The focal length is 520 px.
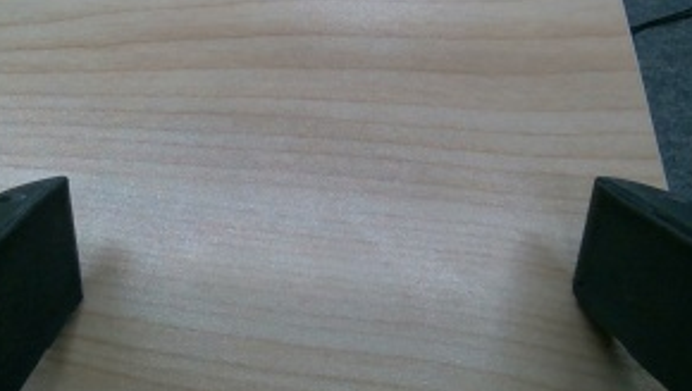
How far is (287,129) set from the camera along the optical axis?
13.0 cm

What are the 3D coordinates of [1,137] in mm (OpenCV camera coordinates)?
(-90, -15, 125)

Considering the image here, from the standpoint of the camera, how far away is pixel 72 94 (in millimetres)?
131

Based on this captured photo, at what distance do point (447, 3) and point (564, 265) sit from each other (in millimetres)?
80

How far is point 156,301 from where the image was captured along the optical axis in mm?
113

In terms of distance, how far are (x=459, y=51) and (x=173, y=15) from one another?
81mm

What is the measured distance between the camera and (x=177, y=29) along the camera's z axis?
14.0 cm

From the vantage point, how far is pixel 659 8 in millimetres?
813

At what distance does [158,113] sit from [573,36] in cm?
11.4

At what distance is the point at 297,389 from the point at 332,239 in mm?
33

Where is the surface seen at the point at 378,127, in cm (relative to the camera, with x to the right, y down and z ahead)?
(0.8, -1.7, 13.3)

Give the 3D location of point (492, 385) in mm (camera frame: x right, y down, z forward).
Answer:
(29, 39, 112)

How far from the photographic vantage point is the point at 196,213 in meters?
0.118

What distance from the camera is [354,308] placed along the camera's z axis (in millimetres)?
116

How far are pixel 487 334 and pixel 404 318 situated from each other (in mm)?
18

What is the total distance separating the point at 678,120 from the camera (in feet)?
2.482

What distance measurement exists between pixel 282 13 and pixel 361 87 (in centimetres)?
3.3

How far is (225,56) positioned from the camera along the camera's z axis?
138 mm
